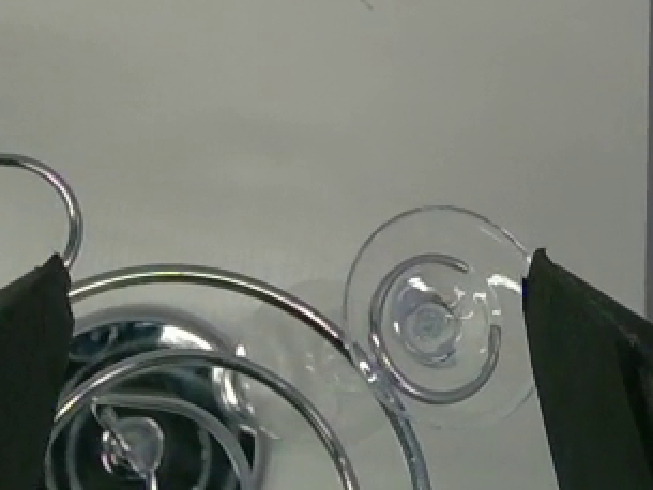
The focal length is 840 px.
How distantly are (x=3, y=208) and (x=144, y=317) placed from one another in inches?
3.92

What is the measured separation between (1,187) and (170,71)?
11.8 cm

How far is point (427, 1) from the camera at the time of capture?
54.7 cm

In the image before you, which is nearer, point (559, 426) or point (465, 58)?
point (559, 426)

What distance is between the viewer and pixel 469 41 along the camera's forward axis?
0.549m

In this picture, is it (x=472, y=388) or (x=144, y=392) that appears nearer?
(x=472, y=388)

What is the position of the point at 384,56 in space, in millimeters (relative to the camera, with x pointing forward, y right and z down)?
(533, 37, -121)

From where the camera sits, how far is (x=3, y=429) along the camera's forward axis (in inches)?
4.77

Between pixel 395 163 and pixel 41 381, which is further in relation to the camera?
pixel 395 163

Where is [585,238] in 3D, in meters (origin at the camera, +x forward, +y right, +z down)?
(0.542, 0.167, -0.005)

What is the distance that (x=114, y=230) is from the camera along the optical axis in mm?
477

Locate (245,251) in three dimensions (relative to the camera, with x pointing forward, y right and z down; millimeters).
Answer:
(491, -47, 3)

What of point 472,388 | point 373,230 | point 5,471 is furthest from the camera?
point 373,230

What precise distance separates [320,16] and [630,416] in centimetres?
46.1

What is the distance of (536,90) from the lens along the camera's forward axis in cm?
55.4

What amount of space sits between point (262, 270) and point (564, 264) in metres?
0.193

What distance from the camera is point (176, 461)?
444 mm

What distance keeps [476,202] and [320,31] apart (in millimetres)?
147

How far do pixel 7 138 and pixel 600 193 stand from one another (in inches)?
14.57

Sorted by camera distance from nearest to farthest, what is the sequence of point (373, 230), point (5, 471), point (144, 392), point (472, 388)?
point (5, 471) < point (472, 388) < point (144, 392) < point (373, 230)

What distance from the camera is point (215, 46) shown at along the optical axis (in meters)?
0.509

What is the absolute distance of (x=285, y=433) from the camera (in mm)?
478

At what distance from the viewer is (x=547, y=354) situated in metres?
0.138
